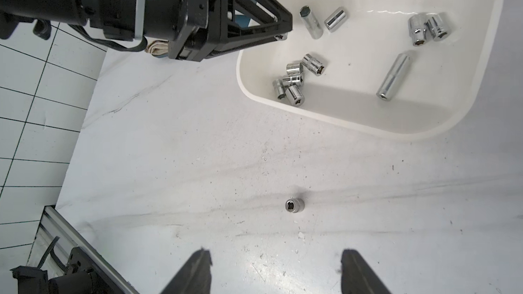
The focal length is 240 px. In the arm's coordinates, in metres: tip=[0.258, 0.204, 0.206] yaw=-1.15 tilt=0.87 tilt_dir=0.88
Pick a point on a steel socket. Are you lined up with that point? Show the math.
Steel socket: at (306, 14)
Going straight down, the gripper lands at: (359, 227)
Gap right in the image ≈ -0.032 m
Gap up in the image ≈ 0.231 m
Image right, in the arm's axes = (cos(yaw), sin(yaw)) = (cos(-1.15), sin(-1.15)) = (0.408, -0.913)
Image up, in the arm's axes = (-sin(yaw), cos(yaw)) = (0.913, 0.408)
Move = gap right × image right + gap up × image up = -0.032 × (0.408, -0.913) + 0.231 × (0.913, 0.408) = (0.198, 0.123) m
Target = tip + move = (0.258, 0.204) + (0.198, 0.123) = (0.456, 0.327) m
Distance to move = √(0.198² + 0.123²) = 0.233 m
Lined up (within 0.02 m)? 0.233 ≥ 0.02, so no
